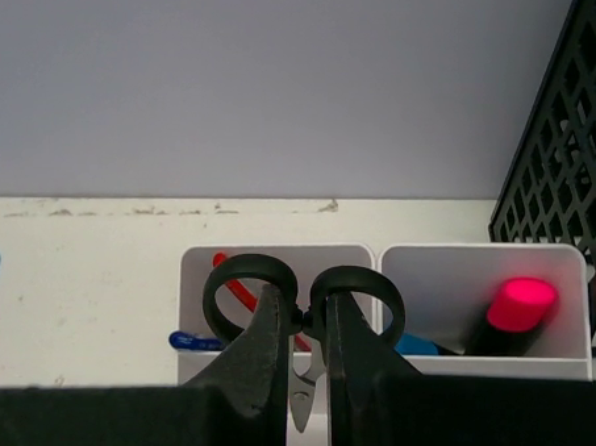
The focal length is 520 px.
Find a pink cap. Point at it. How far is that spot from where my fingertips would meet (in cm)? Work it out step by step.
Where the fingertips would meet: pixel (306, 304), depth ≈ 14.9 cm
Pink cap: pixel (524, 299), depth ≈ 25.5 cm
Ahead = object depth - fingertip depth = 25.5 - 14.9 = 10.6 cm
Right of the fingertips ≈ 10.6 cm
Down from the fingertips ≈ 1.4 cm
Total distance = √(ahead² + right² + down²) = √(10.6² + 10.6² + 1.4²) = 15.1 cm
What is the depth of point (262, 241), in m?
0.413
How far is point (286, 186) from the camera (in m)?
0.421
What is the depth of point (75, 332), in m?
0.380
